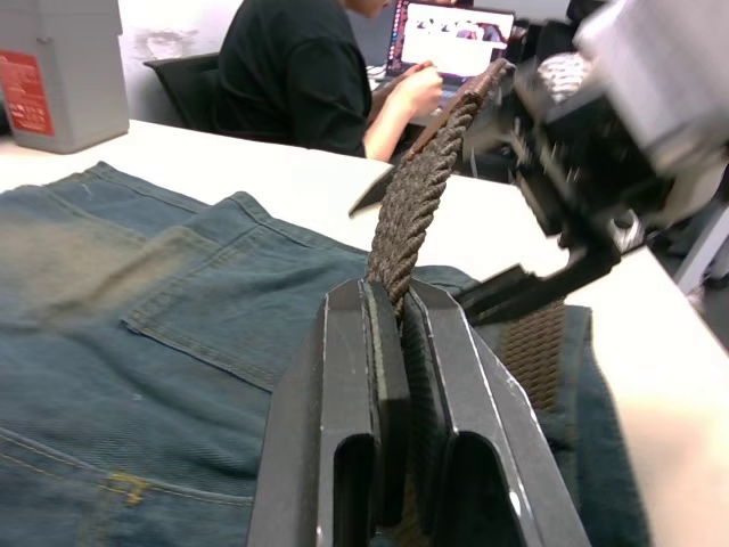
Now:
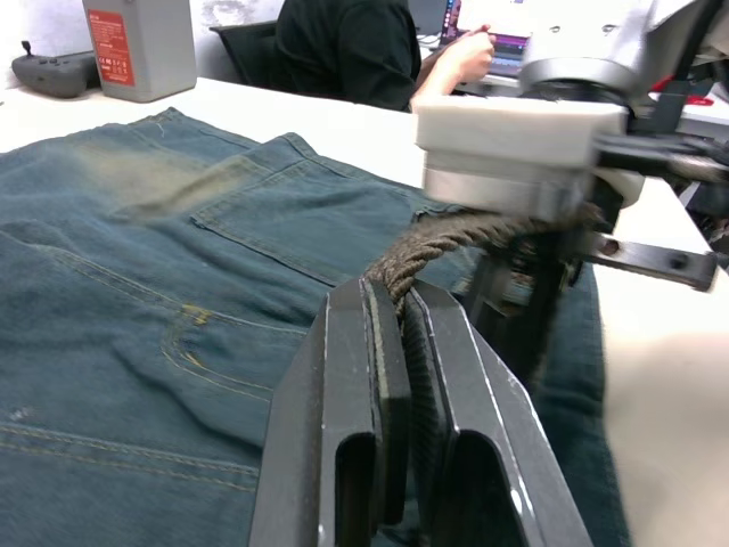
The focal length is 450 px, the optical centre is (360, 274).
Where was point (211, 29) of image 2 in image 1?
[145, 63]
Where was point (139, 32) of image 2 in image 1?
[57, 76]
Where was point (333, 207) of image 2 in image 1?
[295, 292]
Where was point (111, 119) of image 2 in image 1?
[24, 179]
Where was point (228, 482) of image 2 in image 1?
out of view
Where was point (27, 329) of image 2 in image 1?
out of view
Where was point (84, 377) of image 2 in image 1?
out of view
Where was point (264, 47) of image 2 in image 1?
[206, 81]
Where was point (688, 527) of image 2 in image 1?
out of view
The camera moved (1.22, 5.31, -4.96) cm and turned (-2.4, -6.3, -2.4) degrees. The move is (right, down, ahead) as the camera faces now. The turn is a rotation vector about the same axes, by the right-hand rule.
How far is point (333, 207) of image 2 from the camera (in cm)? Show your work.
Same point in image 1: (295, 292)
Lens distortion: small
Without the rotation = (295, 292) rotated by (2.4, 6.3, 2.4) degrees = (345, 271)
Shift in y = 271 - 207 = 64 px
Pixels from centre = 271 - 274 = -3 px
Depth = (focal length * move down - pixels from centre * move ahead) / shift = (450 * 5.31 - (-3) * (-4.96)) / 64 = (2389.5 - 14.88) / 64 = 2374.62 / 64 = 37.1 cm
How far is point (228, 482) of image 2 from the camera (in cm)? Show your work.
Same point in image 1: out of view, so can't triangulate
Depth by eye ~ 17.2 cm
